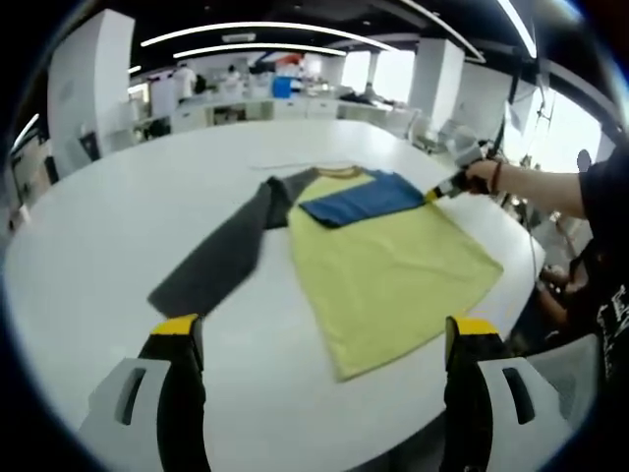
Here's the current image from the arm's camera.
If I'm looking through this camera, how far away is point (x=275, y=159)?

535 mm.

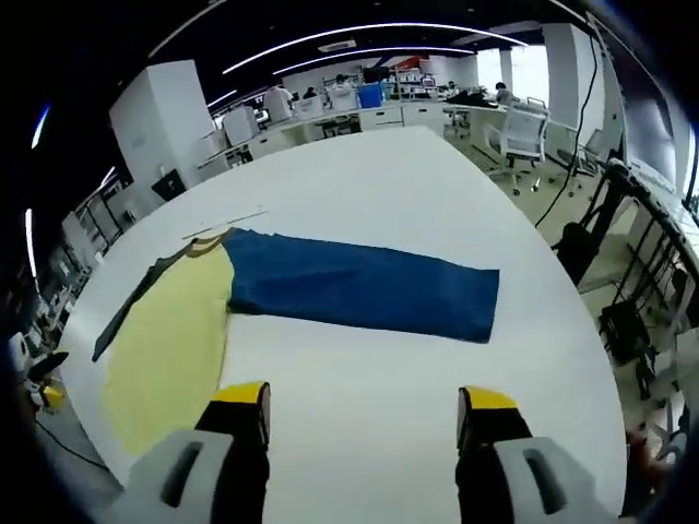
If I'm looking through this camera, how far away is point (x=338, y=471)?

132 mm.

